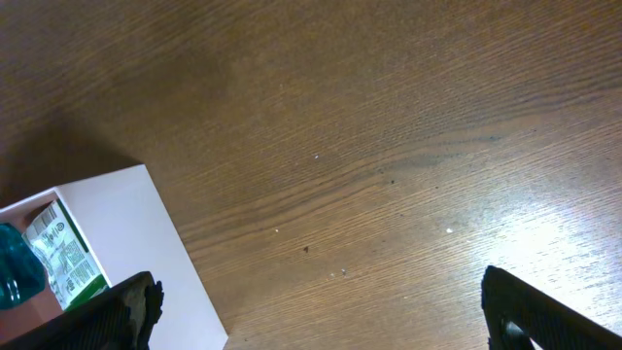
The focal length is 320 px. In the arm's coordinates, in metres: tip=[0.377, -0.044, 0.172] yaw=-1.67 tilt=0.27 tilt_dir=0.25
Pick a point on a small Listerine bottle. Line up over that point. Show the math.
Small Listerine bottle: pixel (22, 275)
Going straight down, the gripper lands at: (329, 178)
Error right in the image ≈ -0.288 m
Error up in the image ≈ -0.097 m
Image right, in the arm's axes = (cos(yaw), sin(yaw)) = (cos(-1.67), sin(-1.67)) = (-0.099, -0.995)
Image up, in the arm's axes = (-sin(yaw), cos(yaw)) = (0.995, -0.099)
Move = error right × image right + error up × image up = -0.288 × (-0.099, -0.995) + (-0.097) × (0.995, -0.099) = (-0.068, 0.296) m
Target = tip + move = (0.377, -0.044) + (-0.068, 0.296) = (0.309, 0.252) m
Length of the move = √((-0.068)² + 0.296²) = 0.304 m
Lined up already (within 0.02 m)? 0.304 ≥ 0.02, so no
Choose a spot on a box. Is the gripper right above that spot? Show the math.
Box: pixel (118, 213)
Going straight down, the gripper lands at: (329, 178)
Error right in the image ≈ -0.154 m
Error up in the image ≈ -0.019 m
Image right, in the arm's axes = (cos(yaw), sin(yaw)) = (cos(-1.67), sin(-1.67)) = (-0.099, -0.995)
Image up, in the arm's axes = (-sin(yaw), cos(yaw)) = (0.995, -0.099)
Move = error right × image right + error up × image up = -0.154 × (-0.099, -0.995) + (-0.019) × (0.995, -0.099) = (-0.004, 0.155) m
Target = tip + move = (0.377, -0.044) + (-0.004, 0.155) = (0.373, 0.111) m
Length of the move = √((-0.004)² + 0.155²) = 0.155 m
Lined up (within 0.02 m)? 0.155 ≥ 0.02, so no
